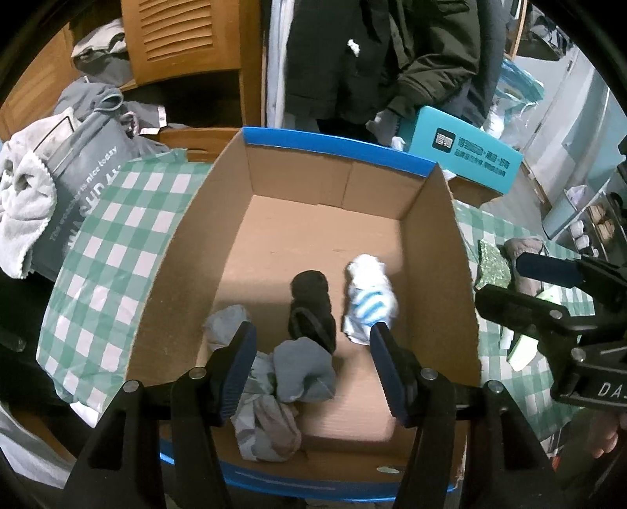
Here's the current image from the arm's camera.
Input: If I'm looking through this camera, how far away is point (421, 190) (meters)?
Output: 0.263 m.
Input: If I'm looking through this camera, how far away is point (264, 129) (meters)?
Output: 0.230 m.
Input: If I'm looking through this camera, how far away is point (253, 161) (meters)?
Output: 0.273 m.
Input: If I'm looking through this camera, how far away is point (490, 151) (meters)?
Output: 0.424 m.
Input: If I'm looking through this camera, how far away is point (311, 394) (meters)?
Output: 0.175 m.
